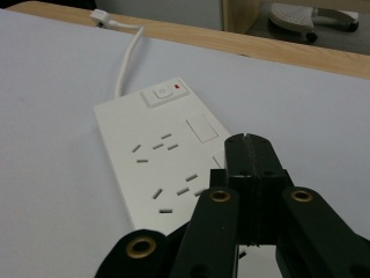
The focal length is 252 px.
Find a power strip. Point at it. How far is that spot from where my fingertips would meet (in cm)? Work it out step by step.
Where the fingertips would meet: at (242, 153), depth: about 11.2 cm
Power strip: at (154, 159), depth: about 17.5 cm
Forward = object depth - fingertip depth = 17.5 - 11.2 = 6.3 cm
Right of the fingertips: about -5.6 cm
Down from the fingertips: about 0.8 cm
Total distance = sqrt(forward^2 + right^2 + down^2) = sqrt(6.3^2 + (-5.6)^2 + 0.8^2) = 8.5 cm
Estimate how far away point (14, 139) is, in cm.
22.8
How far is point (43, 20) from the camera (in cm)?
42.6
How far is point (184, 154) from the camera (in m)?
0.18
